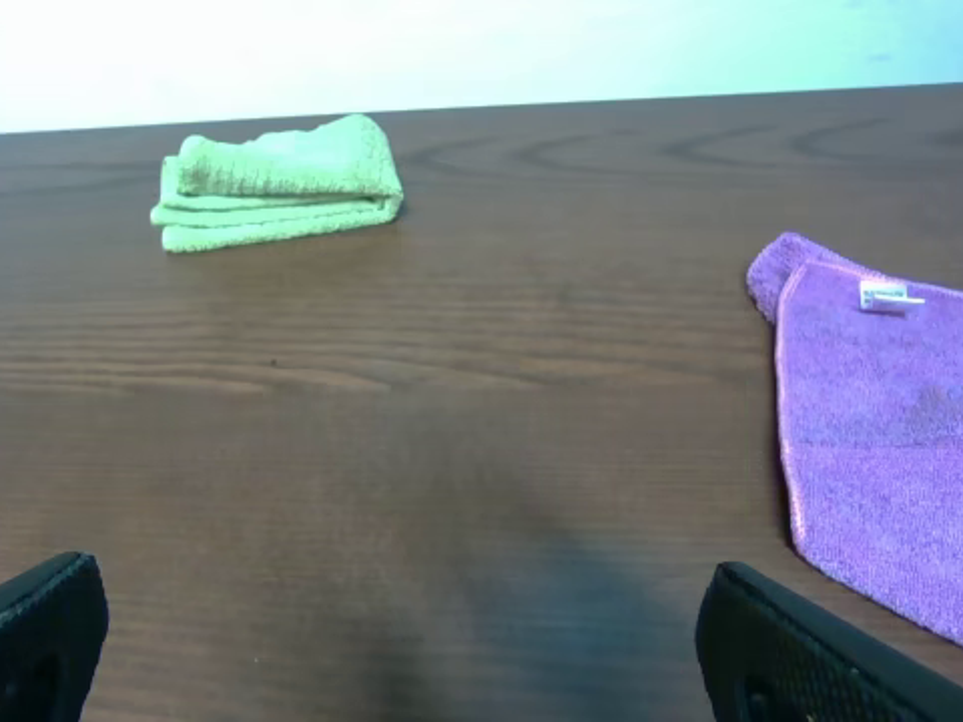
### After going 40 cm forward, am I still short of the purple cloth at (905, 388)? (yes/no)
no

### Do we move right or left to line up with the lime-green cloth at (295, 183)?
left

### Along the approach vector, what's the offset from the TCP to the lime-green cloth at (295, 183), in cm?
about 36 cm

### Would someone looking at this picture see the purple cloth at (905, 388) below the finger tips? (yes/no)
no

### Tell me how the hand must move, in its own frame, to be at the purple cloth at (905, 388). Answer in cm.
right by 24 cm; down by 7 cm; forward by 19 cm

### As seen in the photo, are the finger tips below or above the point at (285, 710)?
above

